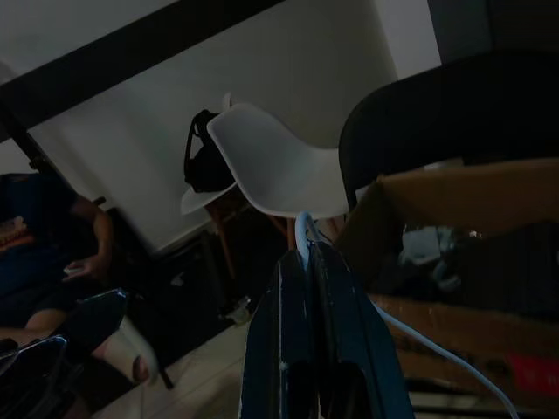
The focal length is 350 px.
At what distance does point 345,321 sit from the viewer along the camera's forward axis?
72 mm

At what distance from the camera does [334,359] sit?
66mm

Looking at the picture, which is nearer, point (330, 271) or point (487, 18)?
point (330, 271)

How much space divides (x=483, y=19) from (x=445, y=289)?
1.851 ft

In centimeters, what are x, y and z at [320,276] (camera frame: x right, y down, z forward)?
(1.0, 1.8, 8.7)

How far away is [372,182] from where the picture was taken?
72.2 centimetres

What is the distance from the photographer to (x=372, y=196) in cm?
66.4

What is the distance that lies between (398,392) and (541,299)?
411 mm

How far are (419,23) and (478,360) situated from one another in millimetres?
634

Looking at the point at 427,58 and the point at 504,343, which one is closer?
the point at 504,343

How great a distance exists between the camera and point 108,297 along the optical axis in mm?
196

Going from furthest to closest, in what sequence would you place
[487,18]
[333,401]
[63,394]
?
1. [487,18]
2. [63,394]
3. [333,401]

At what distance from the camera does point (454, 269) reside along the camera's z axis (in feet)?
1.61

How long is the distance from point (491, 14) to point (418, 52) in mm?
145

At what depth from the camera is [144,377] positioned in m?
0.83

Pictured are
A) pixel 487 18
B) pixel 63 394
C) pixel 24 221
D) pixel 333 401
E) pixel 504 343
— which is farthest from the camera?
pixel 24 221

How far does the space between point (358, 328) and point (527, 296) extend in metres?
0.41

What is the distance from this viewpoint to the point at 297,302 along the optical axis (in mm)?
78

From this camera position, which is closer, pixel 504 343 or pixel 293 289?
pixel 293 289

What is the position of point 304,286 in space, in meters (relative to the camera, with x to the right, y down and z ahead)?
(0.006, 0.020, 0.085)

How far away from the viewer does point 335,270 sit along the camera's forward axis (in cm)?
8.7

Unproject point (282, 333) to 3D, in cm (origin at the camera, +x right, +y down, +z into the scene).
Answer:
(0.1, 2.6, 7.1)

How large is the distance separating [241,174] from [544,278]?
0.94 meters
